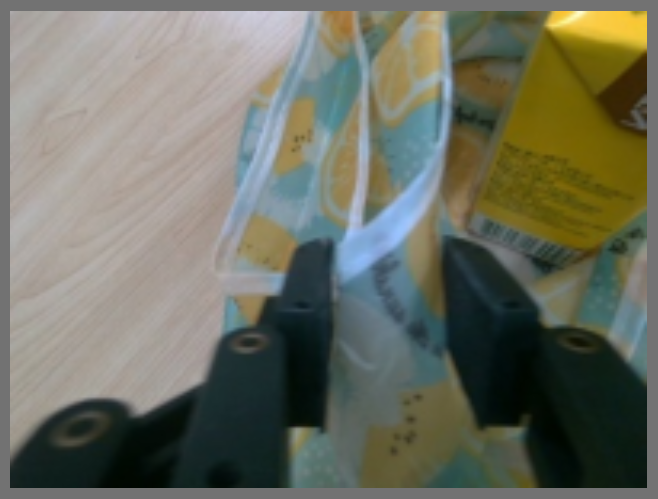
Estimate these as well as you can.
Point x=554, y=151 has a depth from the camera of 0.098 m.
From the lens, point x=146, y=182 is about 0.204 m away.
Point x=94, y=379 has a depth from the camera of 0.181 m.
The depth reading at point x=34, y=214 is 0.210 m.
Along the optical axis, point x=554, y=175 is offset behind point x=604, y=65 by 0.033 m.
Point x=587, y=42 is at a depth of 0.071 m.
